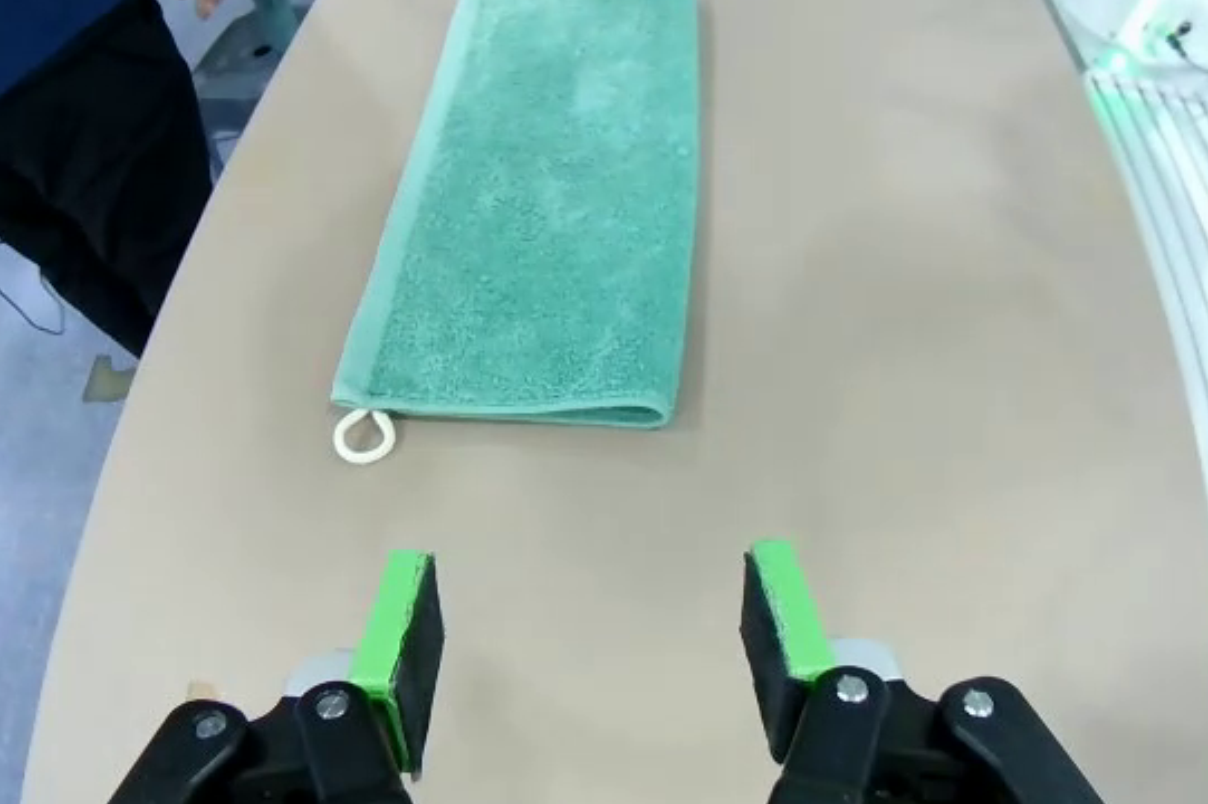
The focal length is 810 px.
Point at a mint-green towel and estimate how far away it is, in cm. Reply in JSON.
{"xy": [528, 291], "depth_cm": 42.2}
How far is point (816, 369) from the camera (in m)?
0.391
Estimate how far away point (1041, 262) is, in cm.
41.3
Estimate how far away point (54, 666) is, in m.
0.337
